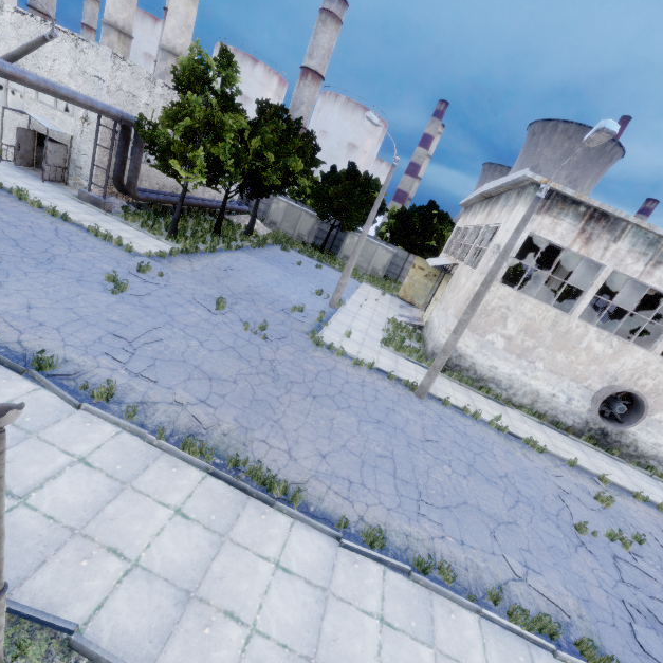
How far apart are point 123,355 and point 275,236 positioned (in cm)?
2691

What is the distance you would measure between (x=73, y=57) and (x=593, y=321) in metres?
44.4

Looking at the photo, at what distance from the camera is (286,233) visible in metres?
36.3

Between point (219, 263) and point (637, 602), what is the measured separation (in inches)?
827

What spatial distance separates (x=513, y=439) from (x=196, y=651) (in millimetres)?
13768

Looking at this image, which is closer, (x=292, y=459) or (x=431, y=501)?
(x=292, y=459)

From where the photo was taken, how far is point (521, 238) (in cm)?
1581

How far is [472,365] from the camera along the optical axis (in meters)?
18.0

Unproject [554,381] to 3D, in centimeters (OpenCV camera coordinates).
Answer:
(1146, 255, 1731)

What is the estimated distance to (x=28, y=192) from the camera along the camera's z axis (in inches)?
644

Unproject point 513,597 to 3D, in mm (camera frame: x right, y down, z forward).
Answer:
(3908, 5723, 7226)

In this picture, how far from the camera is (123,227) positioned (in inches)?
723

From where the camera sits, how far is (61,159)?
20.4 meters

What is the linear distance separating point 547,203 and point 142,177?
25.2 metres

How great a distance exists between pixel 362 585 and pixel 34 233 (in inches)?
659

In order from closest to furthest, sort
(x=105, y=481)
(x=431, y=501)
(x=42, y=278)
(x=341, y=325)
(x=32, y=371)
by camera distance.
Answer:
(x=105, y=481) < (x=32, y=371) < (x=431, y=501) < (x=42, y=278) < (x=341, y=325)

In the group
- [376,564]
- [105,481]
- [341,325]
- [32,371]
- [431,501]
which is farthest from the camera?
[341,325]

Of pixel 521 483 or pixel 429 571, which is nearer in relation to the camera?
pixel 429 571

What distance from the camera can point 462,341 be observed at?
17700 millimetres

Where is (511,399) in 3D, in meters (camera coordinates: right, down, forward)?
(9.61, 3.61, 18.03)

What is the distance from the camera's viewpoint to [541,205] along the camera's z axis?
1527 centimetres

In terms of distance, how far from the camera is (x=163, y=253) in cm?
1667

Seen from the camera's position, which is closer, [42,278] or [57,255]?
[42,278]
